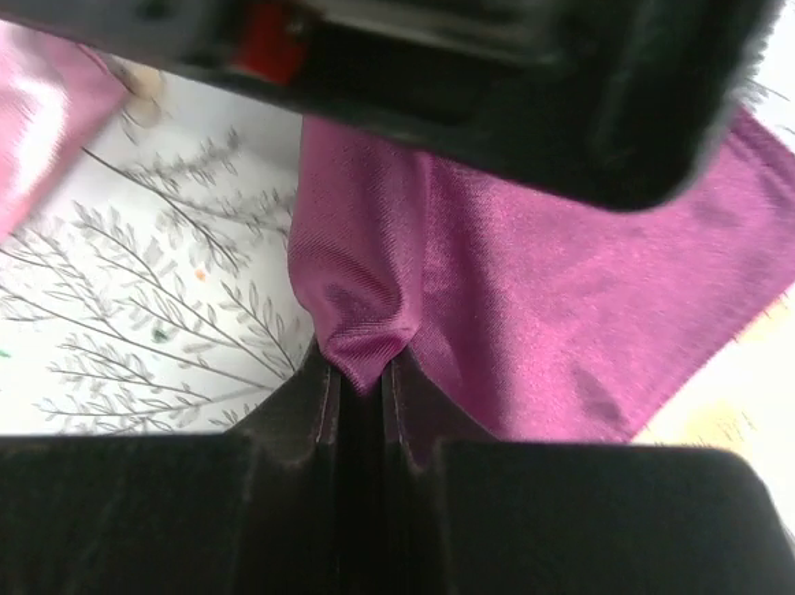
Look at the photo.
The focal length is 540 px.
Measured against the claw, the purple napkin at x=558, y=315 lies right.
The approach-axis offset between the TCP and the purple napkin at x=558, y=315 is 9 millimetres.
